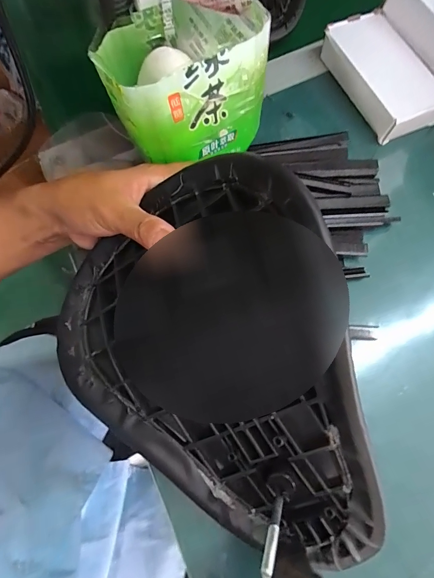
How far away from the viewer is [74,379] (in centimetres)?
23.0

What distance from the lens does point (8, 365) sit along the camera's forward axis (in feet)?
1.291

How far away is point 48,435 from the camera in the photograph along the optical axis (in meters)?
0.365

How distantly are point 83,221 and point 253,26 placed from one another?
0.159 m

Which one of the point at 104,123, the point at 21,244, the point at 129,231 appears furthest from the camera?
the point at 104,123

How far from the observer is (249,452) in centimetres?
21.1

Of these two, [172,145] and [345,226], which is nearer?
[172,145]

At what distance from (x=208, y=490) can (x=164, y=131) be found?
22.9 centimetres

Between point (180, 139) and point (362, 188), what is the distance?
173 millimetres

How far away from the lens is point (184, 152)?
24.0 cm

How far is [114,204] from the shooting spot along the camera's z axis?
216mm

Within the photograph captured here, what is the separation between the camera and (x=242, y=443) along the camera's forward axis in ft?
0.694

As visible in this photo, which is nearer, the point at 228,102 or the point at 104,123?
the point at 228,102

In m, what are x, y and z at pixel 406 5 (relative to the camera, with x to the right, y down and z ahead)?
(0.184, -0.276, 0.313)

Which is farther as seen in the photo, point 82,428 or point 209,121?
point 82,428

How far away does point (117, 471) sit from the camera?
0.397 m

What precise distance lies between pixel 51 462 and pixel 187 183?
0.307 m

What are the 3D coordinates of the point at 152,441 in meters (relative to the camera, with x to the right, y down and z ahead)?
(-0.041, 0.094, 0.226)

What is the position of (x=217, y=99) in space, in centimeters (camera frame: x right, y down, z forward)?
(0.0, -12.3, 21.2)

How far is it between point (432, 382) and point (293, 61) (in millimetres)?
491

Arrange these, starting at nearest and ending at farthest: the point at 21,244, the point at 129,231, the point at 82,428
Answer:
the point at 129,231 → the point at 21,244 → the point at 82,428

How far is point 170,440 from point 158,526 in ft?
0.822

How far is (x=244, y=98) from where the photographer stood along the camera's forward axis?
22.2 cm
